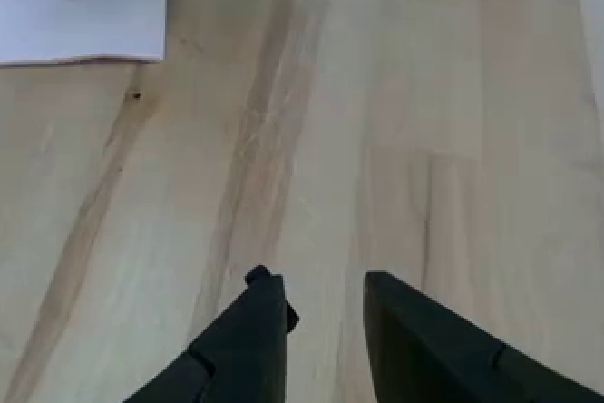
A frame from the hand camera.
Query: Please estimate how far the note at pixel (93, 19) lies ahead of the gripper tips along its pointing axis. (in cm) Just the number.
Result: 16.5
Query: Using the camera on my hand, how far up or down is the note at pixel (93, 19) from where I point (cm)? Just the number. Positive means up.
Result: +3.8
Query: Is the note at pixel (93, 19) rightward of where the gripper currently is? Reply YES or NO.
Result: NO
